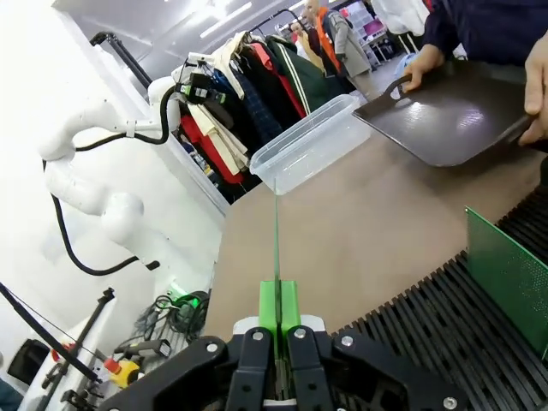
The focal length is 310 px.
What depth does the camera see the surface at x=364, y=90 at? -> That's 3.03 m.
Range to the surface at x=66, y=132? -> About 0.76 m.
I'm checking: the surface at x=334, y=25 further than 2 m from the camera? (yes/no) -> Yes.
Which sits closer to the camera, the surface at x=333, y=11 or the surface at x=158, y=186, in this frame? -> The surface at x=158, y=186 is the nearer one.
